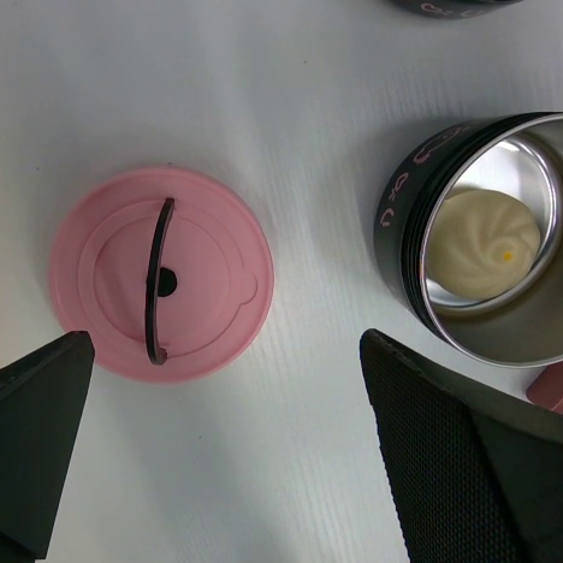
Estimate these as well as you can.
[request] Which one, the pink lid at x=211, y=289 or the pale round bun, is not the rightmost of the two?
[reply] the pink lid
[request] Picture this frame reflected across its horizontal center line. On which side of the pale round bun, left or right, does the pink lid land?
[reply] left
